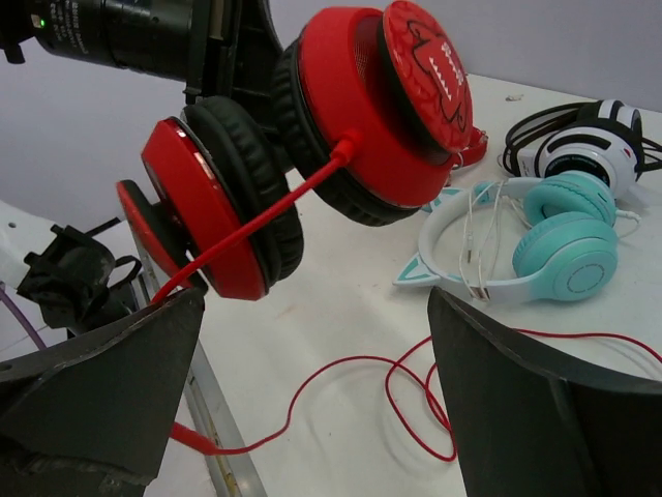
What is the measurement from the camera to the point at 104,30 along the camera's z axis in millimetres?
255

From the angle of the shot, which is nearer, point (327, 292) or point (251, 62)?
point (251, 62)

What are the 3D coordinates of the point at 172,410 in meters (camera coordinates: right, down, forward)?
(-0.048, 0.047, 0.120)

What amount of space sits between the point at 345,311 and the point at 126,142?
0.515 m

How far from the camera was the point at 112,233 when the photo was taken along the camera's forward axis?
72.5 cm

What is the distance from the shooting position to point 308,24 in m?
0.146

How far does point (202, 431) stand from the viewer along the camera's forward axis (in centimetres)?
39.3

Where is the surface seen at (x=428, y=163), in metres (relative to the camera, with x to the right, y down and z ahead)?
(0.037, -0.035, 0.154)

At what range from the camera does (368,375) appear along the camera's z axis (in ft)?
1.280

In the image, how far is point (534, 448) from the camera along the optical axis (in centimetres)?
7.6

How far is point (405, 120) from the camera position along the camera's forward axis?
14.4cm

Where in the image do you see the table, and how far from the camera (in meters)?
(414, 399), 0.360 meters

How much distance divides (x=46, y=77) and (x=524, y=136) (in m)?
0.694

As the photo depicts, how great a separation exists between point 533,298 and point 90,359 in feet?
1.262

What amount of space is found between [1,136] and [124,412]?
0.722 metres

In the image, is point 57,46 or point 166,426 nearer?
point 166,426

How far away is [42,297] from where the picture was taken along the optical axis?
419mm

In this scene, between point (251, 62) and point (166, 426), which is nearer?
point (166, 426)
